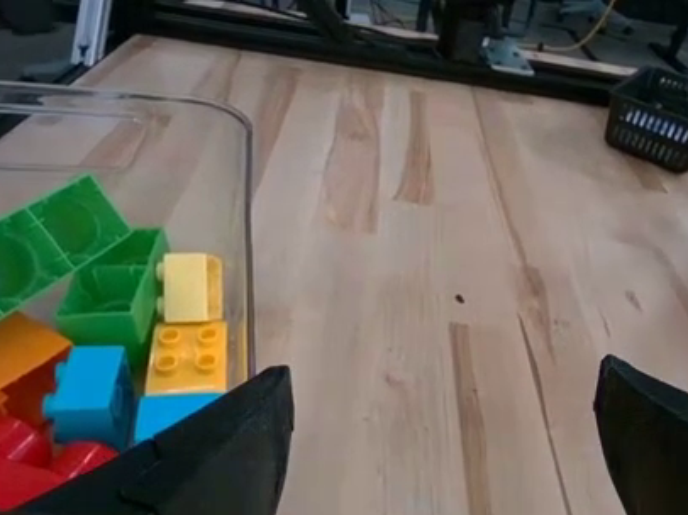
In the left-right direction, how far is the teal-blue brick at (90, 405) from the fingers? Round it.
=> left by 12 cm
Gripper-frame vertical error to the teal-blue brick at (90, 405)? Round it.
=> down by 5 cm
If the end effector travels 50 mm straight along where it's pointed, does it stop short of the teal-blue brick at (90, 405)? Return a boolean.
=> true
